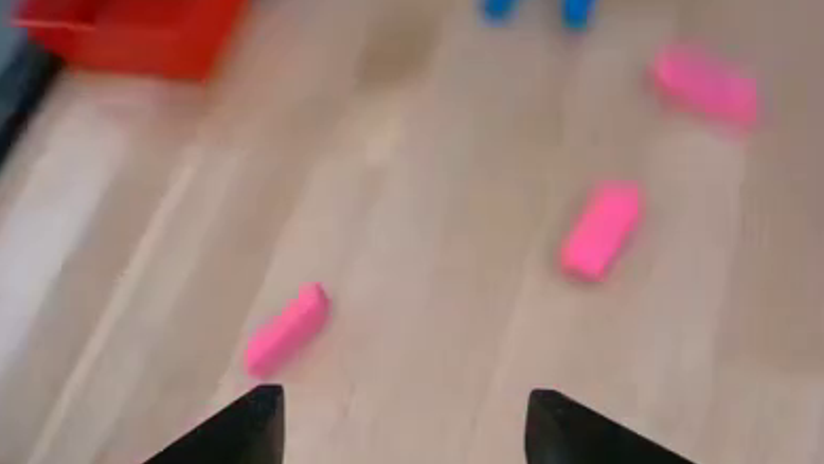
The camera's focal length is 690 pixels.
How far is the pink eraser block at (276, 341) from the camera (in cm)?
36.5
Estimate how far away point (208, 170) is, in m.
0.445
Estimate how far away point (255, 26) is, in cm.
49.6
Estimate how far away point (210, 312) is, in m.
0.397
